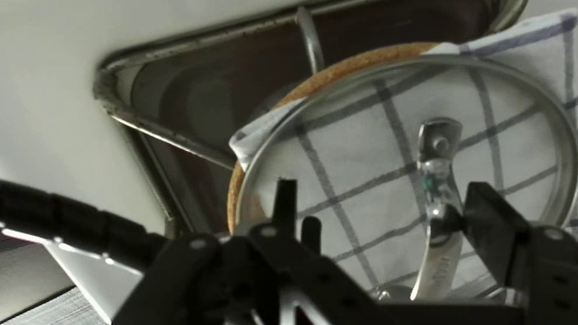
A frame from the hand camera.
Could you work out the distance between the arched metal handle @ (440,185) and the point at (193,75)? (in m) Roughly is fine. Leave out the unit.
0.14
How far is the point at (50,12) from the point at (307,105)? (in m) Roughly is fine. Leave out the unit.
0.13
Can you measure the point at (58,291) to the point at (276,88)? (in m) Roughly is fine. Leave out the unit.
0.44
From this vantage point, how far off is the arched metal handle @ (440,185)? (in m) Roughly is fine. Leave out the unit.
0.18
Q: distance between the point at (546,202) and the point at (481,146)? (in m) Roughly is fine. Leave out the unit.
0.06
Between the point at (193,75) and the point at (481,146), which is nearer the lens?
point at (481,146)
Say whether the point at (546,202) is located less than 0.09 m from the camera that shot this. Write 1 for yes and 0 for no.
0
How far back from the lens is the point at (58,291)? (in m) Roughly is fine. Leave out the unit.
0.53
